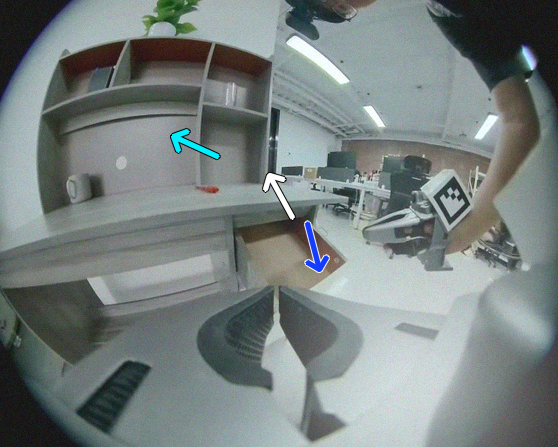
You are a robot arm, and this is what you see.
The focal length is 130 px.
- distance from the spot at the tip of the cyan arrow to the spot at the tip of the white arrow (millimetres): 3414
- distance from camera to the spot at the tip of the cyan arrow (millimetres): 356
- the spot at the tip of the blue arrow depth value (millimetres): 288
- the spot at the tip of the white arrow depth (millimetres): 3601
